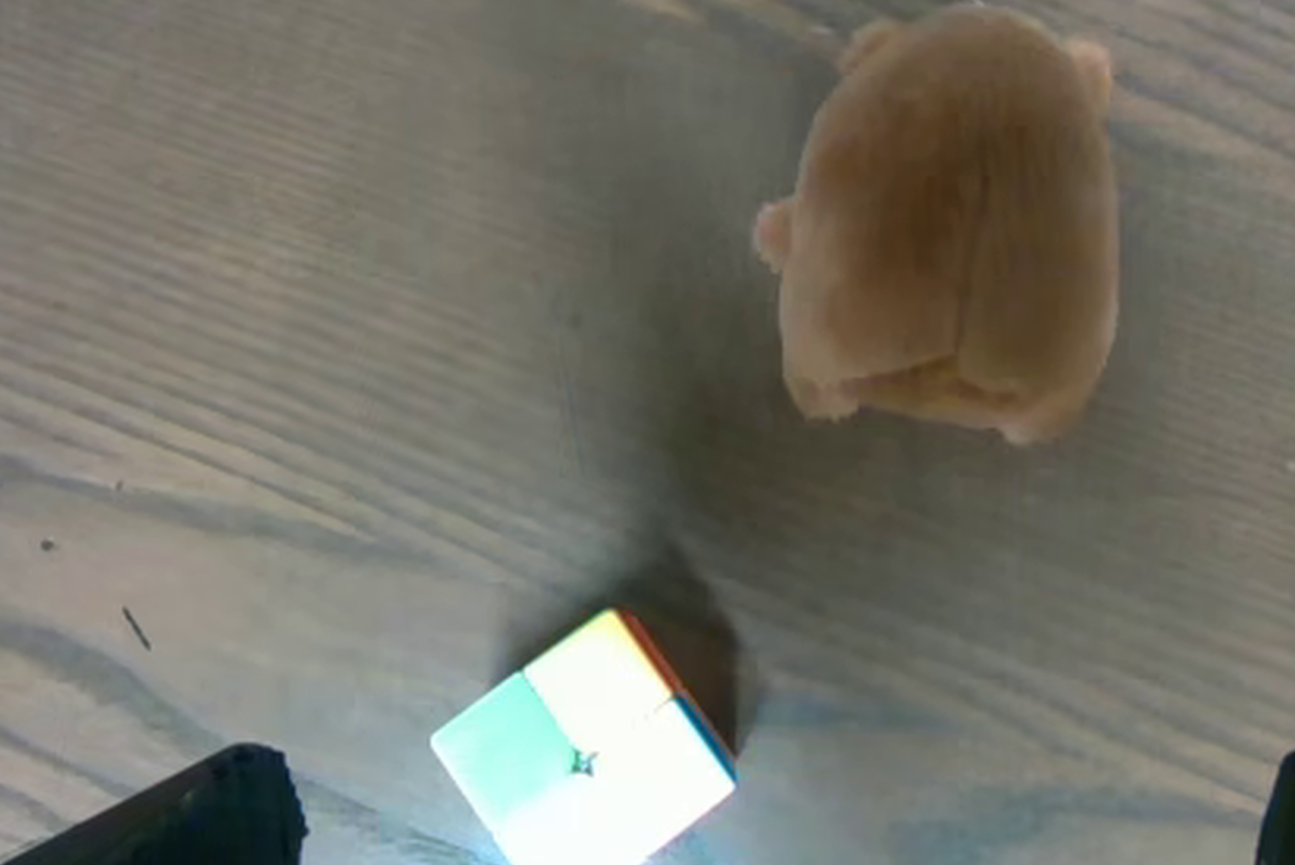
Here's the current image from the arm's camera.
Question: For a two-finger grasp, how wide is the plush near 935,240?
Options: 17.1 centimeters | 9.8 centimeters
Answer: 9.8 centimeters

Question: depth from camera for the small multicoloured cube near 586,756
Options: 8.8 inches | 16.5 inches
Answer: 8.8 inches

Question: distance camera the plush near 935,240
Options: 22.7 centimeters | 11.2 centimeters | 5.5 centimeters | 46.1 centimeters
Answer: 22.7 centimeters

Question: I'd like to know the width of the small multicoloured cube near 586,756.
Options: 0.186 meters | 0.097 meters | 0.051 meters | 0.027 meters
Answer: 0.051 meters

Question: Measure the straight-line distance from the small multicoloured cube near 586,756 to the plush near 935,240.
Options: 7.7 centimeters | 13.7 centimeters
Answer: 13.7 centimeters

